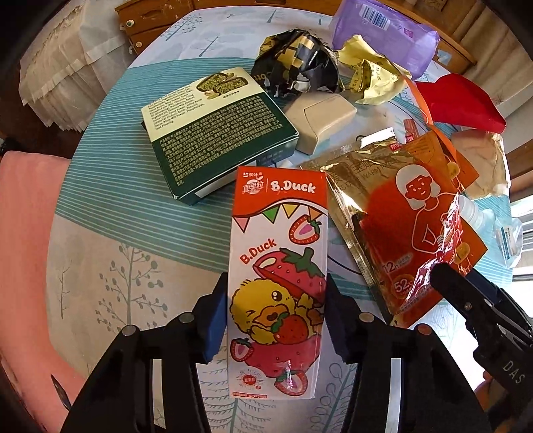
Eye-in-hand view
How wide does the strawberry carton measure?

48mm

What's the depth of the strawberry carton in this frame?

100mm

